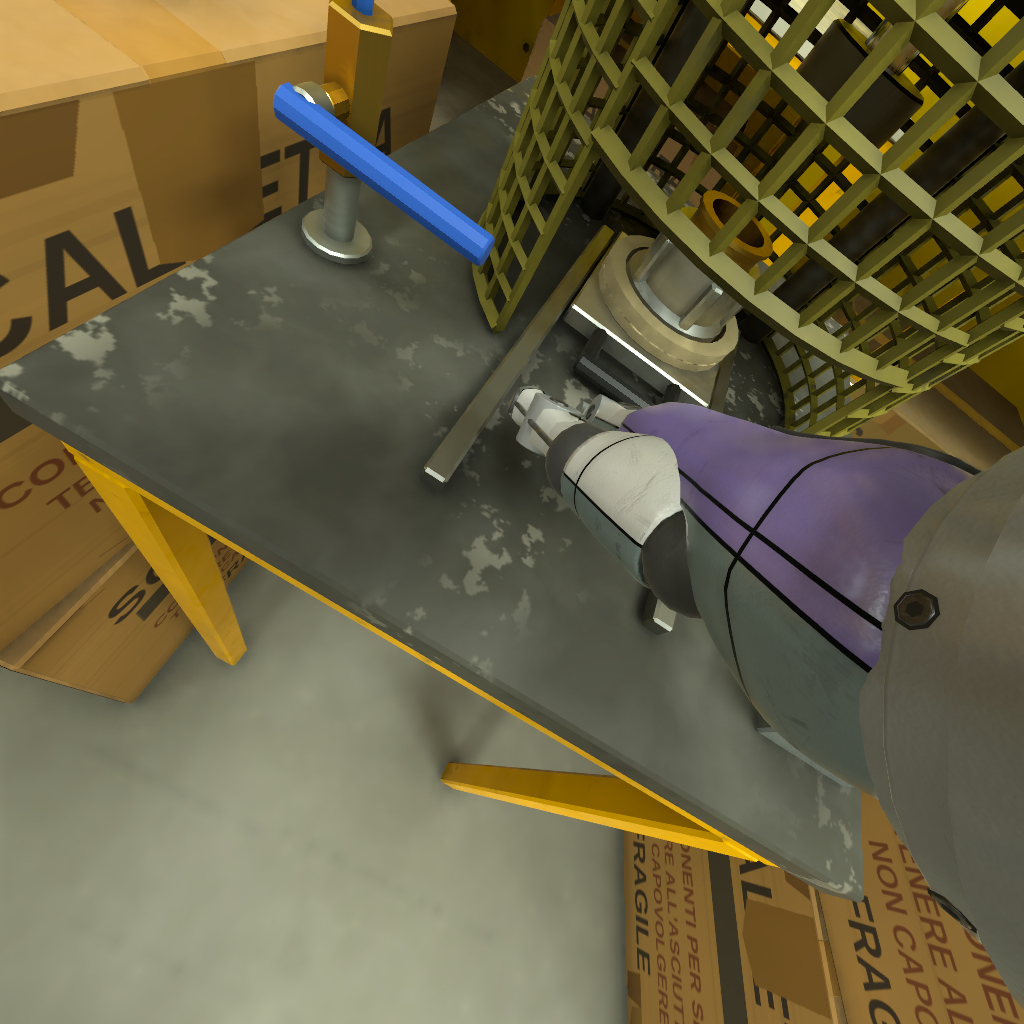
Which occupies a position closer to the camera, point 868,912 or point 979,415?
point 868,912

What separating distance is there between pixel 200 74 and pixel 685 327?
0.28 metres

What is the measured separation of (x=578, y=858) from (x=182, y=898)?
21.60 inches

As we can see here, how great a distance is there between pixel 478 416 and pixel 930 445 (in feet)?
2.92

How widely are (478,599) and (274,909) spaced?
2.183 ft

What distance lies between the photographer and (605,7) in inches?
10.19

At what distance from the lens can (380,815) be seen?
671mm

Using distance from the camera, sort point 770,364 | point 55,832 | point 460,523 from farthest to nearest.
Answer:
point 55,832 > point 770,364 > point 460,523

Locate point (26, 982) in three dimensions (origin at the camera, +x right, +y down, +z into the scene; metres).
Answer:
(-0.507, 0.492, 0.487)

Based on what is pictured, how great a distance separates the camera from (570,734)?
20.0cm

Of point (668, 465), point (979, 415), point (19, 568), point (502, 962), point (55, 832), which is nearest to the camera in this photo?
point (668, 465)

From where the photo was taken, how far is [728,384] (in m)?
0.34

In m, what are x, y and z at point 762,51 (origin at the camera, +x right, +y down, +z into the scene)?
(0.074, -0.136, 0.138)

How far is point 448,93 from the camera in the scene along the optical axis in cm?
120.7

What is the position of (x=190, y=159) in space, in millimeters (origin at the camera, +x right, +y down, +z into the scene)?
(-162, -178, 235)

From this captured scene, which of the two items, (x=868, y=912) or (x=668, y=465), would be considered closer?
(x=668, y=465)

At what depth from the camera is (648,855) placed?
733 millimetres

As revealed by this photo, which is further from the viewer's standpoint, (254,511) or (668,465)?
(254,511)

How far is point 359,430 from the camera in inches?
8.31

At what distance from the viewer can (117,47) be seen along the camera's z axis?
19.4 cm

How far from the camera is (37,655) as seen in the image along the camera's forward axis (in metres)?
0.36

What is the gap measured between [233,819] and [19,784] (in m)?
0.23

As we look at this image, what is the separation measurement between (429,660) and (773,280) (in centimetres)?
21.3
